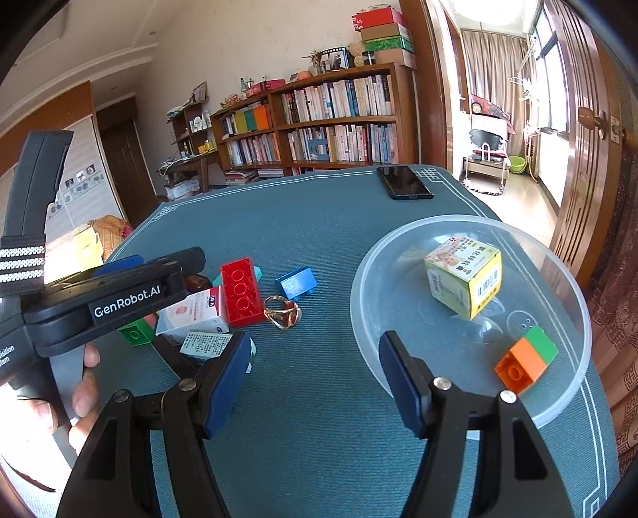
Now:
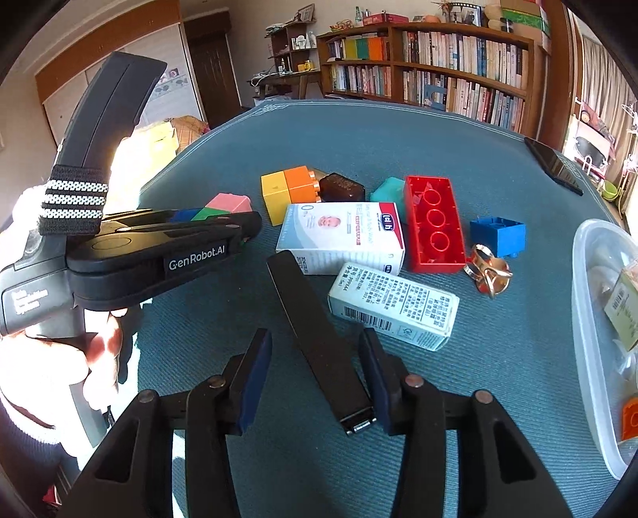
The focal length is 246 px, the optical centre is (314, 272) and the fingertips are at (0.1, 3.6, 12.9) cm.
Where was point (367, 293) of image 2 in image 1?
[196, 346]
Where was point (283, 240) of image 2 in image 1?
[158, 328]
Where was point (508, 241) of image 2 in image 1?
[293, 286]
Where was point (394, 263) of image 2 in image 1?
[220, 324]
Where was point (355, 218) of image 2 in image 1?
[194, 304]
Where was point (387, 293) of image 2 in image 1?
[206, 344]
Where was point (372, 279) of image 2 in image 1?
[199, 338]
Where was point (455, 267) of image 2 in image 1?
[255, 317]
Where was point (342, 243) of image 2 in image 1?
[186, 321]
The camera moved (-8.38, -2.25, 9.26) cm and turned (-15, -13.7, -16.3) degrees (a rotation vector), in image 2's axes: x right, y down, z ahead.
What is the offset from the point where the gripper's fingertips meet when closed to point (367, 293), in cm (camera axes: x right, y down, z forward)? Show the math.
In image 1: (196, 346)
Lens distortion: too large to triangulate
Estimated depth ≈ 11.6 cm
Right of the camera = (x - centre x) · depth / focal length = (367 - 314) · 11.6 / 246 = 2.5 cm
Down from the camera = (y - centre y) · depth / focal length = (293 - 272) · 11.6 / 246 = 1.0 cm
Offset = (right, down, depth) - fingertips = (2.5, 1.0, 11.6) - (0.1, 3.6, 12.9) = (2.4, -2.6, -1.3) cm
Between the fingers? no
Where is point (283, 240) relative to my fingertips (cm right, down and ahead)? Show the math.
In image 1: (158, 328)
Lens distortion: too large to triangulate
Estimated depth ≈ 14.3 cm
Right of the camera = (x - centre x) · depth / focal length = (283 - 314) · 14.3 / 246 = -1.8 cm
Down from the camera = (y - centre y) · depth / focal length = (240 - 272) · 14.3 / 246 = -1.9 cm
Offset = (right, down, depth) - fingertips = (-1.8, -1.9, 14.3) - (0.1, 3.6, 12.9) = (-1.9, -5.5, 1.4) cm
Between the fingers? no
